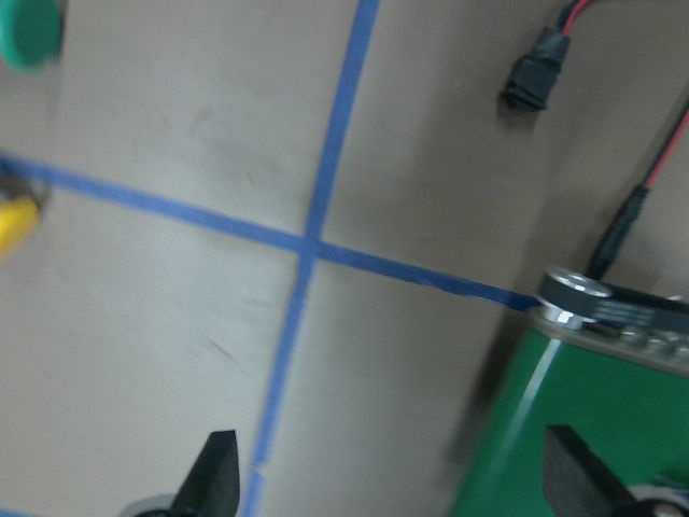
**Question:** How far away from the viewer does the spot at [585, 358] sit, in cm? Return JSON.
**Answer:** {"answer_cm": 22.3}

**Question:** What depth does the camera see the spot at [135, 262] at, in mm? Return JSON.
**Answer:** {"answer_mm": 283}

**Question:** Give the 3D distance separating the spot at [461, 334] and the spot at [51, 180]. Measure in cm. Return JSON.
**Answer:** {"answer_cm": 24.5}

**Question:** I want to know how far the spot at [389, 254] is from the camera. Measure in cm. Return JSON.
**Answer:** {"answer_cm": 28.3}

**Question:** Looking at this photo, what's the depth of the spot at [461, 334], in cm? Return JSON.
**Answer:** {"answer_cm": 29.7}

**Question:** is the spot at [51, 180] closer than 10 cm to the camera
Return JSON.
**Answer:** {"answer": false}

